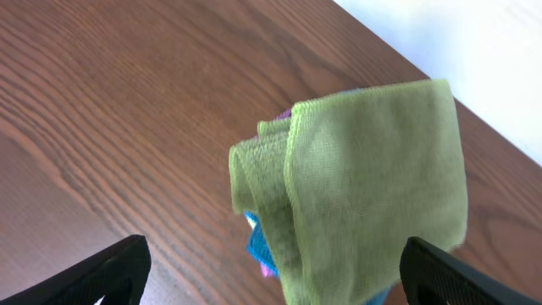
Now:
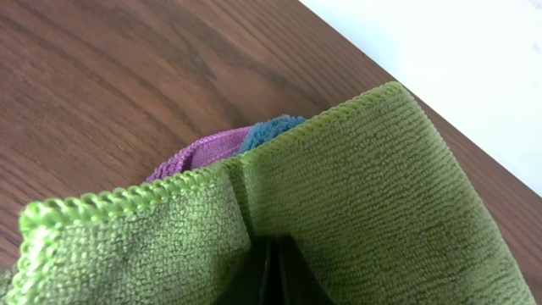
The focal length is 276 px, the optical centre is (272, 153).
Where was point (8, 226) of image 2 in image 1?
[205, 144]
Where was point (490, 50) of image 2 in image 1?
[491, 54]
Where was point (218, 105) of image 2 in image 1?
[303, 88]
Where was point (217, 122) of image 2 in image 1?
[302, 98]
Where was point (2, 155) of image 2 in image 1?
[201, 111]
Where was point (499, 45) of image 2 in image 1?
[497, 51]
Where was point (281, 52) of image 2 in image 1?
[343, 55]
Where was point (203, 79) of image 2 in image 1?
[295, 73]
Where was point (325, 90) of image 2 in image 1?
[370, 80]
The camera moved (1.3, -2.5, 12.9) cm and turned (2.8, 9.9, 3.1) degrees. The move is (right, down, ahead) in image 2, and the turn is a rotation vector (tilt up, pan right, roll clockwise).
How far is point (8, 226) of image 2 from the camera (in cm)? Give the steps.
Same point in image 1: (205, 144)
Lens distortion: small
Without the rotation = (205, 144) rotated by (-2.8, -9.9, -3.1) degrees = (152, 163)
Parallax in x = 152 - 8 = 144 px
Pixels from centre = 152 - 272 = -120 px
Depth = (focal length · move right - pixels from centre · move ahead) / parallax = (276 · 1.3 - (-120) · 12.9) / 144 = (358.8 - (-1548)) / 144 = 1906.8 / 144 = 13.2 cm
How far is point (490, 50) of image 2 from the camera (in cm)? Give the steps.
Same point in image 1: (491, 54)
Lens distortion: small
Without the rotation = (491, 54) rotated by (-2.8, -9.9, -3.1) degrees = (415, 70)
Parallax in x = 415 - 490 = -75 px
Pixels from centre = 415 - 272 = 143 px
Depth = (focal length · move right - pixels from centre · move ahead) / parallax = (276 · 1.3 - 143 · 12.9) / (-75) = (358.8 - 1844.7) / (-75) = -1485.9 / (-75) = 19.8 cm
